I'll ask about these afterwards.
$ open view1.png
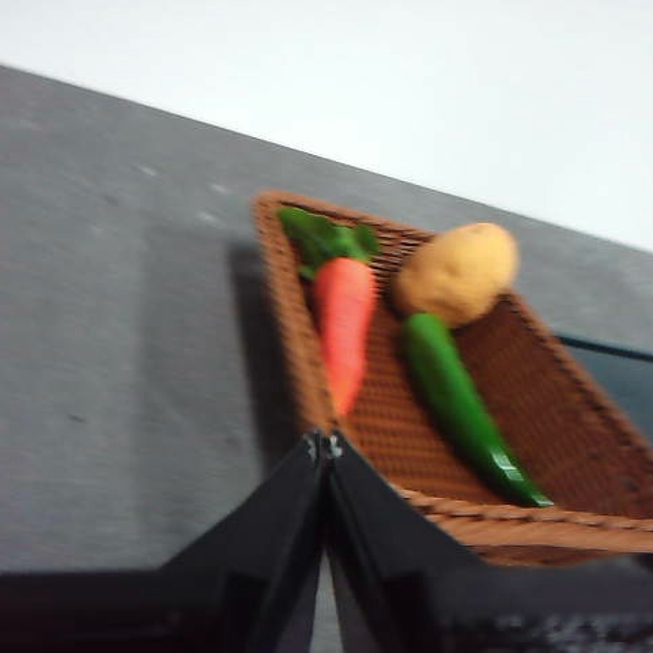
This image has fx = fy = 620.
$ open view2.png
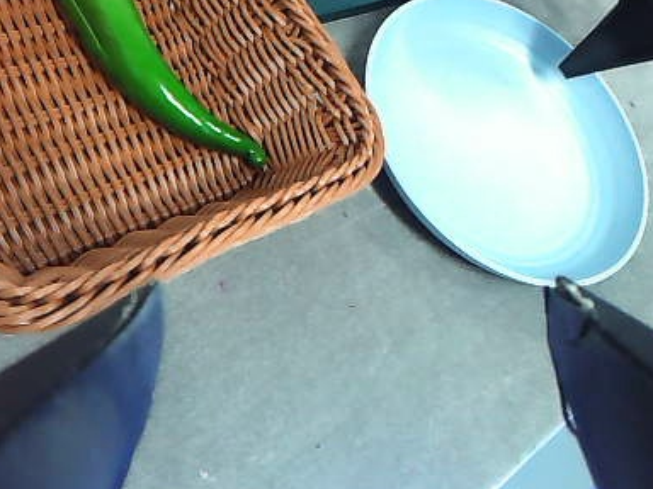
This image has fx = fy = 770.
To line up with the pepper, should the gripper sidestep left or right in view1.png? right
